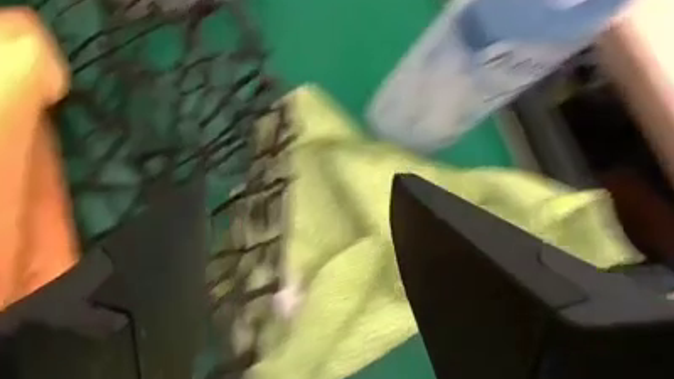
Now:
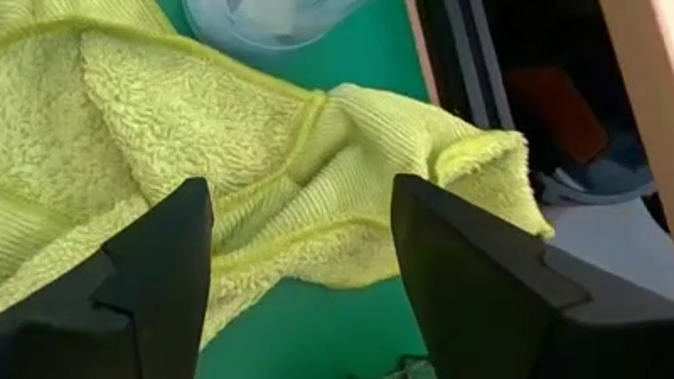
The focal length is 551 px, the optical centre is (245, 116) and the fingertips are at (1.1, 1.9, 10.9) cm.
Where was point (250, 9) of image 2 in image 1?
[426, 125]
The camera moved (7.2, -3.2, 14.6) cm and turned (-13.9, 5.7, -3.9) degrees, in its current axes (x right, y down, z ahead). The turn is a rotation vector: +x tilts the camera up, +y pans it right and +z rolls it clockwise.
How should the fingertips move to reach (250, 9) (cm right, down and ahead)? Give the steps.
In image 1: (426, 125)
Lens distortion: small
With the camera's turn undone = (426, 125) rotated by (13.9, -5.7, 3.9) degrees = (374, 1)
Disparity in x = 374 - 250 = 124 px
Pixels from centre = 374 - 245 = 129 px
Depth = (focal length * move right - pixels from centre * move ahead) / disparity = (551 * 7.2 - 129 * 14.6) / 124 = (3967.2 - 1883.4) / 124 = 2083.8 / 124 = 16.8 cm
Right of the camera = (x - centre x) * depth / focal length = (250 - 245) * 16.8 / 551 = 0.2 cm
Down from the camera = (y - centre y) * depth / focal length = (9 - 116) * 16.8 / 551 = -3.3 cm
From the fingertips = (right, down, depth) - fingertips = (0.2, -3.3, 16.8) - (1.1, 1.9, 10.9) = (-0.9, -5.2, 5.9) cm
Would the fingertips close on that exact spot? no
